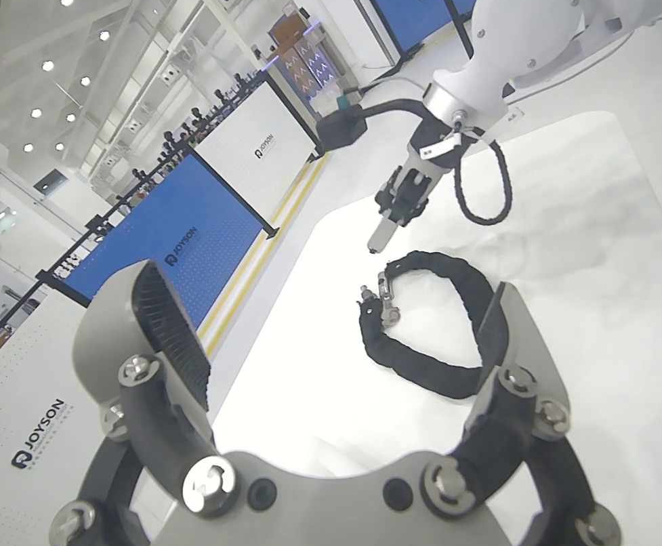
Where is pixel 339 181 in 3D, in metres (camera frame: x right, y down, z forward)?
(0.069, -0.764, 2.679)

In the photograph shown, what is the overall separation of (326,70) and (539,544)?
173.64 inches

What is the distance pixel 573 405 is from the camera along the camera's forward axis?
249 mm

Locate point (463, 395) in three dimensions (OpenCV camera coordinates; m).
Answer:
(0.122, 0.113, 0.300)

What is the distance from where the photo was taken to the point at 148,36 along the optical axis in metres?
4.08

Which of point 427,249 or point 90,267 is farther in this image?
point 90,267

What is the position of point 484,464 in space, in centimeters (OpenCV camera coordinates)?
(3.2, 3.9, 6.7)

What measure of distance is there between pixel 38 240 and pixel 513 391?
5.49 metres

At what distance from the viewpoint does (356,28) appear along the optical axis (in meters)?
3.44

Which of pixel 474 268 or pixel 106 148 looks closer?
pixel 474 268

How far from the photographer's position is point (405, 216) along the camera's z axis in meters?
0.38

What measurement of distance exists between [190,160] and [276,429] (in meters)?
2.27

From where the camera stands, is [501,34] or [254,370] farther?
[254,370]

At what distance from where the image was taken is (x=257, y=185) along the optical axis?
274.1 centimetres

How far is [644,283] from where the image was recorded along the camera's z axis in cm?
26.4

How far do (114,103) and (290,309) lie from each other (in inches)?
216.80

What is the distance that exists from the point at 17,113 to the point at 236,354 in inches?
186.31

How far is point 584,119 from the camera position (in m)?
0.41

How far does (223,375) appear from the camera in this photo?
5.931 ft

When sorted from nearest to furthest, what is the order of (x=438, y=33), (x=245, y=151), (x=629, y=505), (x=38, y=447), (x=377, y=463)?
(x=629, y=505) → (x=377, y=463) → (x=38, y=447) → (x=245, y=151) → (x=438, y=33)

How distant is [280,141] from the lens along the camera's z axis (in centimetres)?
293.0

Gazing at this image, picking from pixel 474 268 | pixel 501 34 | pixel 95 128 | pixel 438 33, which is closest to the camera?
pixel 501 34

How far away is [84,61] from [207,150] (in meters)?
3.47
